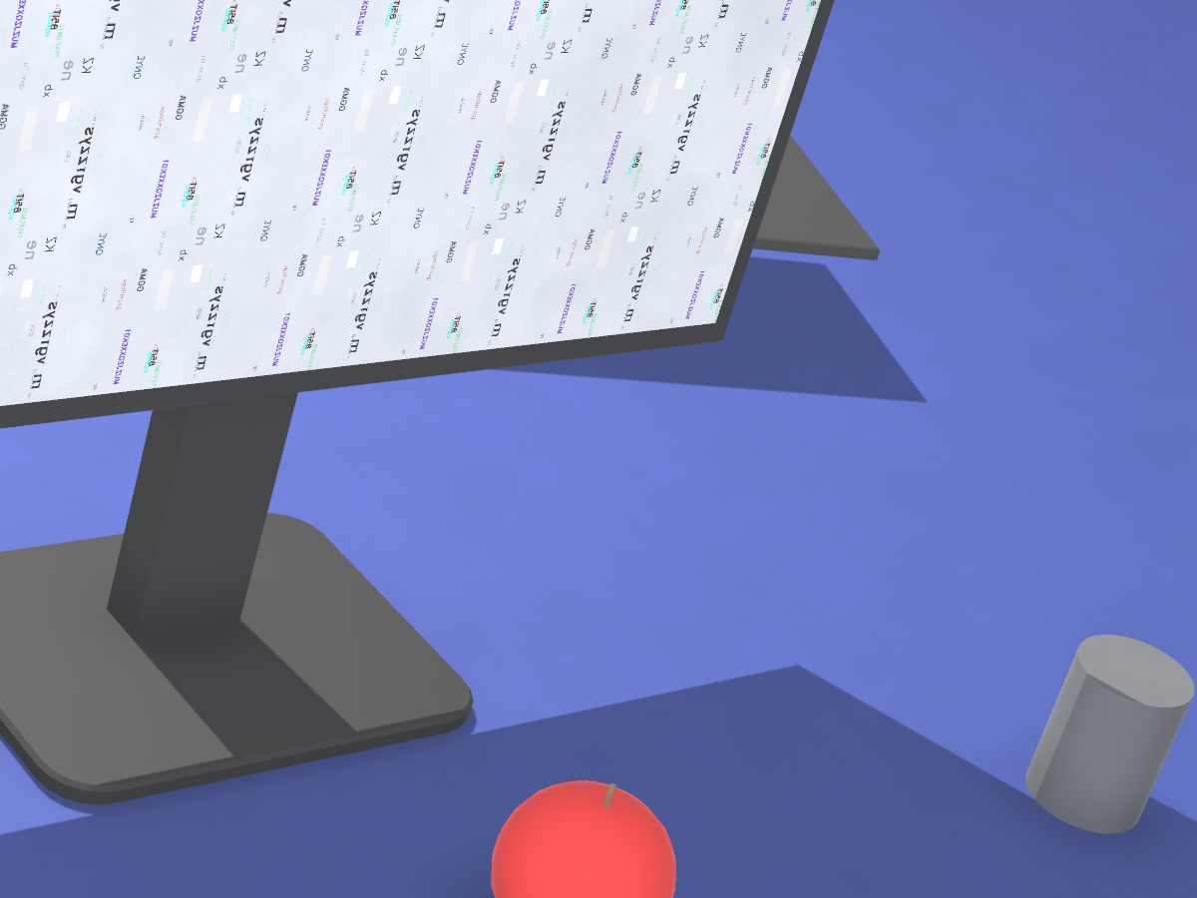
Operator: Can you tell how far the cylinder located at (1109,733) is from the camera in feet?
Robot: 4.7 feet.
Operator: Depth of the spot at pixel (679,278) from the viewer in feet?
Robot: 4.7 feet.
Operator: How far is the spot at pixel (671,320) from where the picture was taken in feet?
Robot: 4.8 feet.
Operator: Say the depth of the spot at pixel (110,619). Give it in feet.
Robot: 4.5 feet.
